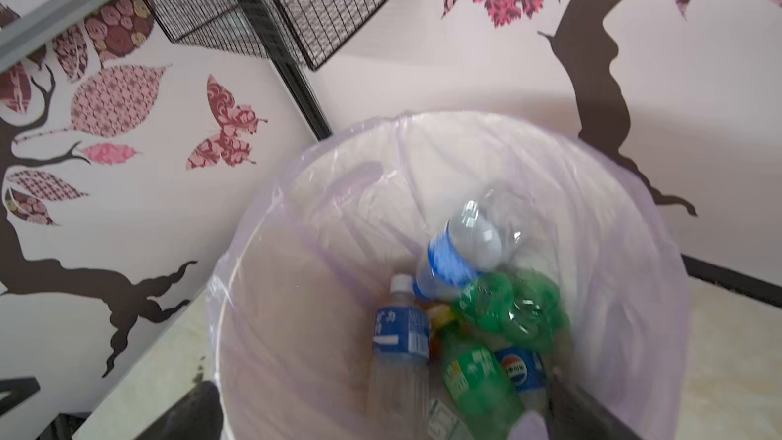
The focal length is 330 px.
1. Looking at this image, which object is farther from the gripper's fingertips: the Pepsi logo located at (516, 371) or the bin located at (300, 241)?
The Pepsi logo.
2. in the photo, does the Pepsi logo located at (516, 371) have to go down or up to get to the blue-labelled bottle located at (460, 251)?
Up.
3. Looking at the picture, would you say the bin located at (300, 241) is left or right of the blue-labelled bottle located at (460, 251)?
Left.
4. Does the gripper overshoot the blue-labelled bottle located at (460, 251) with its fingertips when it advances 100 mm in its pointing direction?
No.
